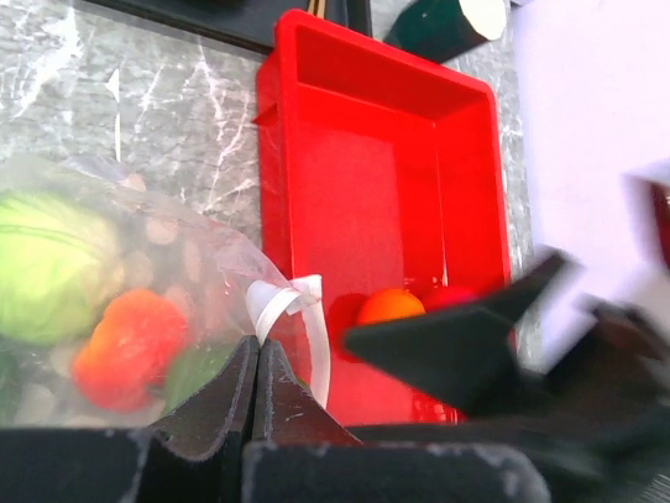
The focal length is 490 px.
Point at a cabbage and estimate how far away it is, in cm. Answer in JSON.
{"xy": [35, 257], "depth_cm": 26.9}
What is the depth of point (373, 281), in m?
0.519
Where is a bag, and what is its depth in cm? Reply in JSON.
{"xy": [84, 300], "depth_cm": 27.9}
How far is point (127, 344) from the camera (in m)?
0.284
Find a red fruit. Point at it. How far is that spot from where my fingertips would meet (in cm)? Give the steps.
Where the fingertips would meet: pixel (263, 350), depth ≈ 14.9 cm
Red fruit: pixel (140, 335), depth ≈ 28.7 cm
Ahead = object depth − fingertip depth = 28.7 − 14.9 = 13.8 cm
Right of the fingertips ≈ -7.8 cm
Down from the fingertips ≈ 0.8 cm
Distance = √(ahead² + right² + down²) = √(13.8² + (-7.8)² + 0.8²) = 15.9 cm
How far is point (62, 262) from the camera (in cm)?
27.4
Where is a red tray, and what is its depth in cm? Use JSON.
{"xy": [381, 195], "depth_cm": 53.7}
